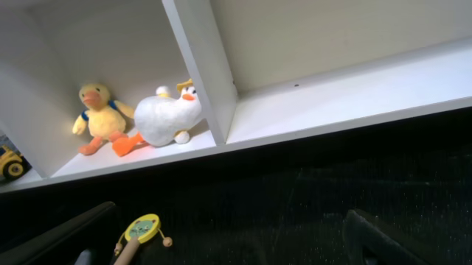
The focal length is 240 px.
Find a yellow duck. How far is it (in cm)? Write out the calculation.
Position in the image: (107, 124)
Opposite edges: (98, 149), (108, 91)
Span in pixels = √((108 − 98)² + (149 − 91)²) = 59 px
Actual span ≈ 11.2 cm
Depth = focal length × actual span / span in pixels = 240 × 11.2 / 59 = 45.6 cm
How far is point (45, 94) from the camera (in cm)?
42.0
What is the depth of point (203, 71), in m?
0.300
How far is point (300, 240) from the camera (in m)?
0.264
